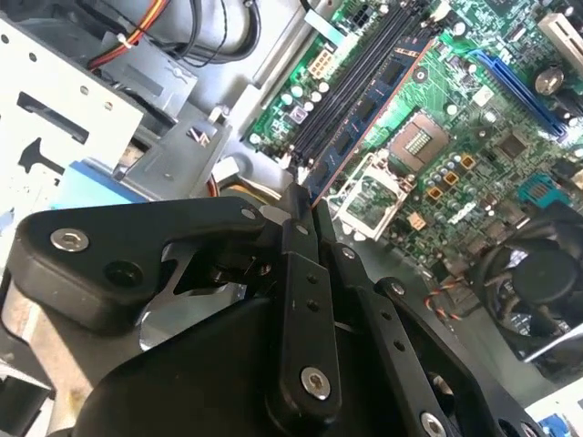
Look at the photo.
i need the depth for the spot at (354, 385)
Answer in a sentence.
Answer:
I'd estimate 3 inches.
How far do you reckon the spot at (113, 171) is from the spot at (354, 385)? Tell me briefly.
Answer:
About 5 inches.
Find the depth of the spot at (342, 277). Tell me briefly.
Answer:
Approximately 4 inches.
I want to know how far the spot at (339, 225) is from the spot at (95, 239). Answer in a sentence.
Answer:
They're about 10 inches apart.
